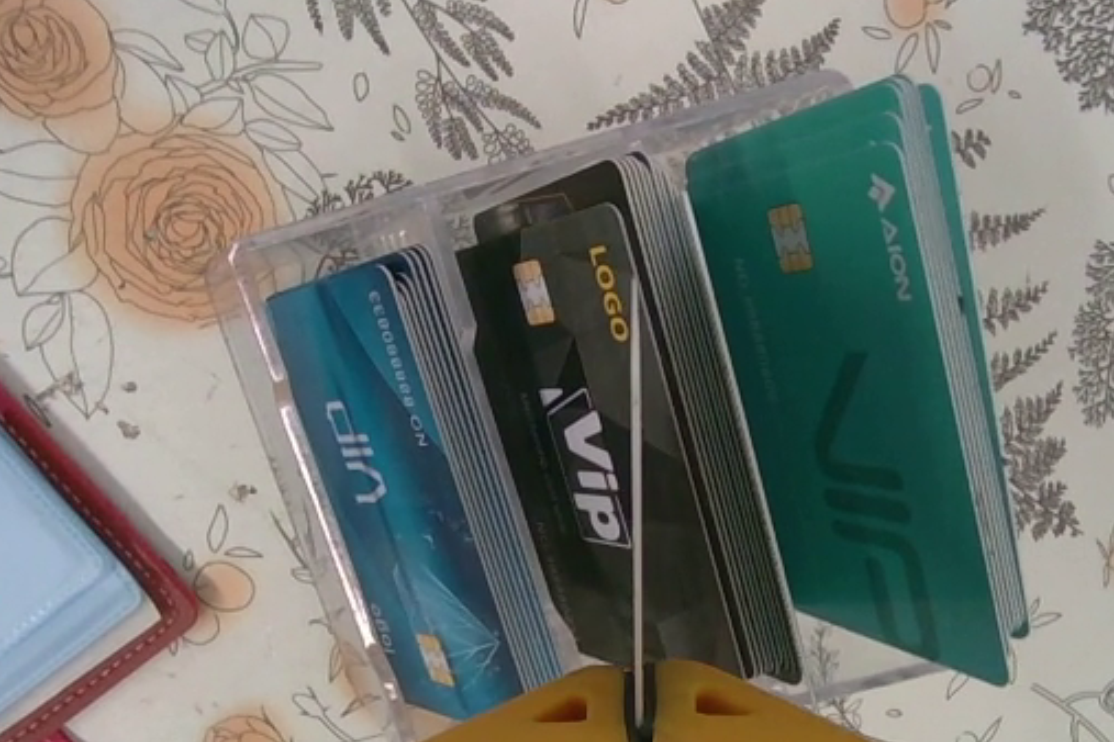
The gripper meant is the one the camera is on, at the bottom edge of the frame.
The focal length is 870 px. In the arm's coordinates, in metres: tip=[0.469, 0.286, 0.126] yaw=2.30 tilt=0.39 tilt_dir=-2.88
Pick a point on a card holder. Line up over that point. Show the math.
Card holder: pixel (56, 596)
Where the gripper would land: (584, 563)
Error right in the image ≈ -0.103 m
Error up in the image ≈ -0.015 m
Image right, in the arm's axes = (cos(yaw), sin(yaw)) = (cos(2.30), sin(2.30)) = (-0.666, 0.746)
Image up, in the arm's axes = (-sin(yaw), cos(yaw)) = (-0.746, -0.666)
Move = error right * image right + error up * image up = -0.103 * (-0.666, 0.746) + (-0.015) * (-0.746, -0.666) = (0.080, -0.067) m
Goal = tip + move = (0.469, 0.286) + (0.080, -0.067) = (0.549, 0.219) m
Distance to move = sqrt(0.080^2 + (-0.067)^2) = 0.104 m
Lined up before moving (within 0.02 m)? 0.104 >= 0.02, so no
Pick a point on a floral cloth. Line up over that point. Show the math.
Floral cloth: pixel (192, 58)
Where the gripper would land: (584, 563)
Error right in the image ≈ -0.073 m
Error up in the image ≈ 0.093 m
Image right, in the arm's axes = (cos(yaw), sin(yaw)) = (cos(2.30), sin(2.30)) = (-0.666, 0.746)
Image up, in the arm's axes = (-sin(yaw), cos(yaw)) = (-0.746, -0.666)
Move = error right * image right + error up * image up = -0.073 * (-0.666, 0.746) + 0.093 * (-0.746, -0.666) = (-0.021, -0.116) m
Goal = tip + move = (0.469, 0.286) + (-0.021, -0.116) = (0.448, 0.170) m
Distance to move = sqrt((-0.021)^2 + (-0.116)^2) = 0.118 m
Lined up before moving (within 0.02 m)? 0.118 >= 0.02, so no
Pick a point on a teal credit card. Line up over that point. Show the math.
Teal credit card: pixel (822, 209)
Where the gripper would land: (584, 563)
Error right in the image ≈ 0.036 m
Error up in the image ≈ 0.058 m
Image right, in the arm's axes = (cos(yaw), sin(yaw)) = (cos(2.30), sin(2.30)) = (-0.666, 0.746)
Image up, in the arm's axes = (-sin(yaw), cos(yaw)) = (-0.746, -0.666)
Move = error right * image right + error up * image up = 0.036 * (-0.666, 0.746) + 0.058 * (-0.746, -0.666) = (-0.067, -0.012) m
Goal = tip + move = (0.469, 0.286) + (-0.067, -0.012) = (0.402, 0.274) m
Distance to move = sqrt((-0.067)^2 + (-0.012)^2) = 0.068 m
Lined up before moving (within 0.02 m)? 0.068 >= 0.02, so no
